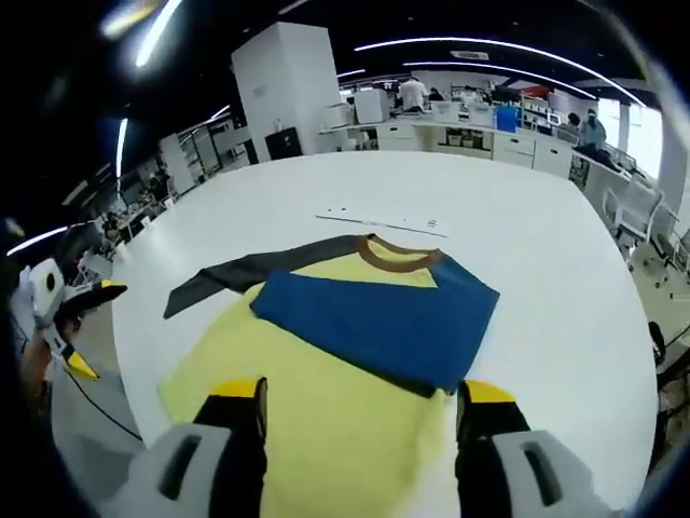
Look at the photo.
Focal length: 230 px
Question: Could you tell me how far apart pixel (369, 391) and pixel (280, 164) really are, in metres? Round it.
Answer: 1.24 metres

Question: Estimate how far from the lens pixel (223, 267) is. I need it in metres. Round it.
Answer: 0.39 metres

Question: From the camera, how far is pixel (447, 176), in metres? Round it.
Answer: 0.58 metres

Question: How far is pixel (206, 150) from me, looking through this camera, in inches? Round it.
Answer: 178 inches

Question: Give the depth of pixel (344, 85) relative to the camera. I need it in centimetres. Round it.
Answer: 440 centimetres

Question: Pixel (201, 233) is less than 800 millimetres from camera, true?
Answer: yes

